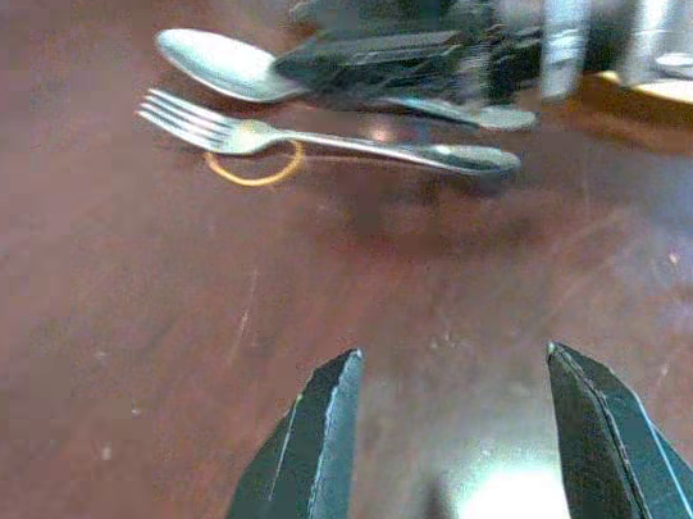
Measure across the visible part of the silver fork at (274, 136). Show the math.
Real span: about 17.6 cm
Edge pixels: (137, 112), (492, 174)
Span in pixels = sqrt((492 - 137)^2 + (174 - 112)^2) = 360 px
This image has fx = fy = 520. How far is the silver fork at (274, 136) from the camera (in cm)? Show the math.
Depth = focal length * real span / span in pixels = 520 * 17.6 / 360 = 25.4 cm
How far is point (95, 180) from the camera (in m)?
0.23
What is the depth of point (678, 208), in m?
0.23
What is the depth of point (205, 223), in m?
0.22
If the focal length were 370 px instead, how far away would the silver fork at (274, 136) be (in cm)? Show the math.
Depth = focal length * real span / span in pixels = 370 * 17.6 / 360 = 18.1 cm
